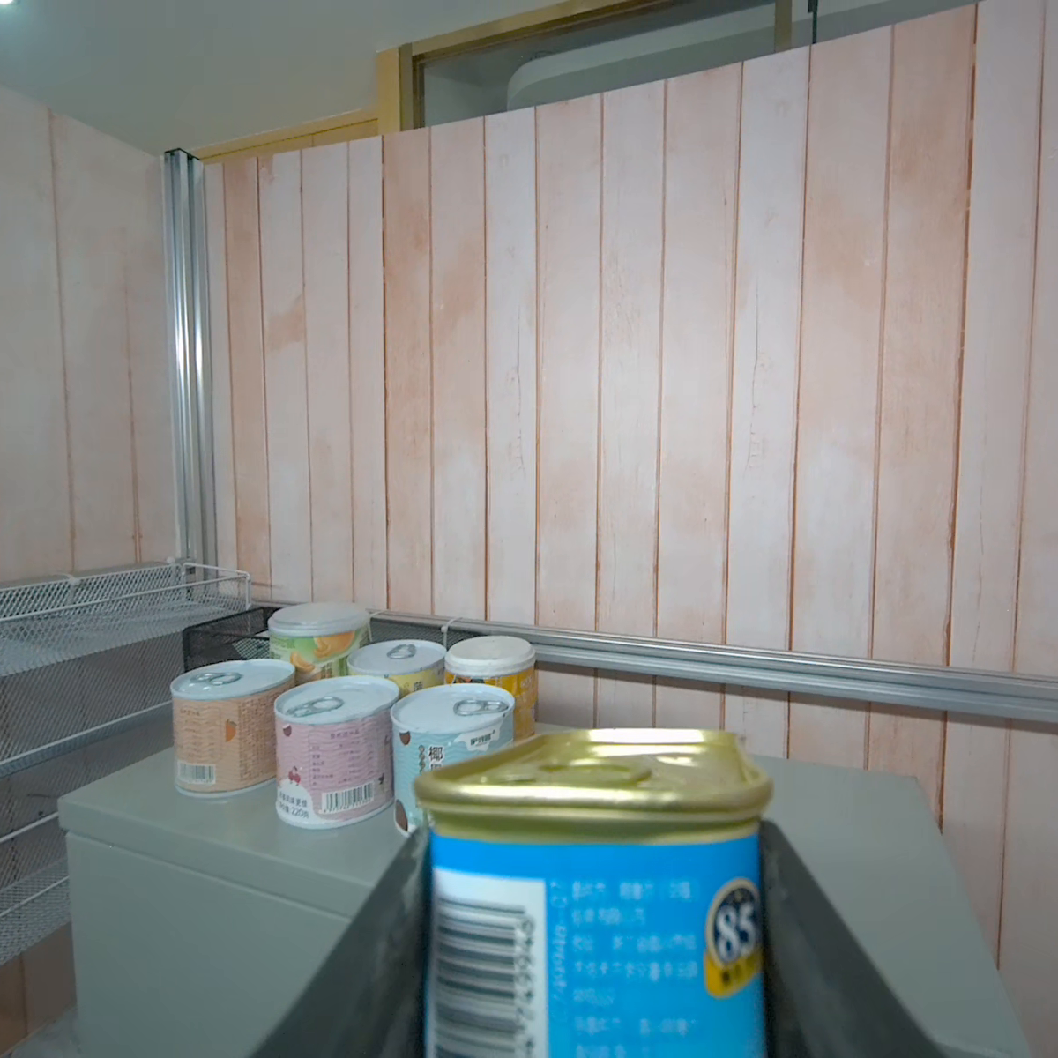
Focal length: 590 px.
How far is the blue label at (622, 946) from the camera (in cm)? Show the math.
Real span ≈ 4.1 cm
Edges: (430, 945), (762, 947)
Span in the image = √((762 − 430)² + (947 − 945)²) = 332 px
Distance = focal length × real span ÷ span in the image = 590 × 4.1 ÷ 332 = 7.3 cm
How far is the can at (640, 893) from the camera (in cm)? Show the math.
Real span ≈ 4.0 cm
Edges: (431, 893), (760, 893)
Span in the image = 760 − 431 = 329 px
Distance = focal length × real span ÷ span in the image = 590 × 4.0 ÷ 329 = 7.2 cm
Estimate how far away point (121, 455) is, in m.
0.726
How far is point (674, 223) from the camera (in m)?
0.617
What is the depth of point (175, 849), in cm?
34.7
